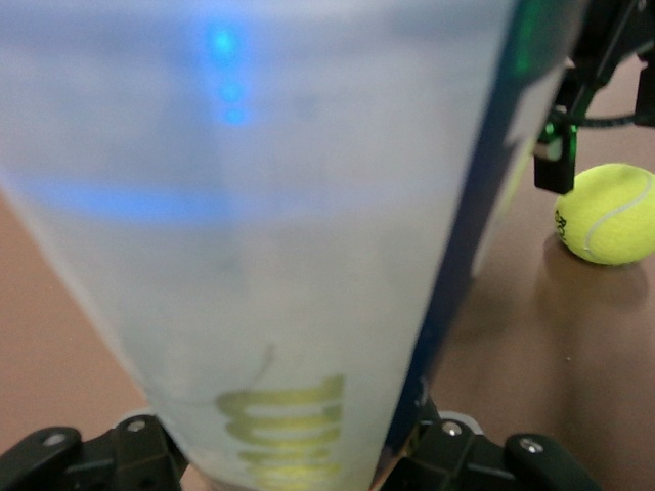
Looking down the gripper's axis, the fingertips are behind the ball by 91 mm.
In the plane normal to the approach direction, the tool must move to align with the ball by 184 mm right and 75 mm up.
